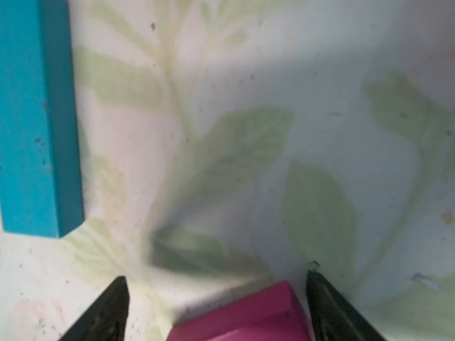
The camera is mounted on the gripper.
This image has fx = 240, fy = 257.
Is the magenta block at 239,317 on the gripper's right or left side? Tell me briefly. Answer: Right, I think.
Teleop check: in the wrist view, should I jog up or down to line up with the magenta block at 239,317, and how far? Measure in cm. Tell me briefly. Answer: The magenta block at 239,317 is 1.1 centimetres down.
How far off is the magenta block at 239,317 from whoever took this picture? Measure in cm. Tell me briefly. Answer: Around 9.4 centimetres.
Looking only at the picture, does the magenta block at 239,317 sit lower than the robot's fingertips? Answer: Yes.
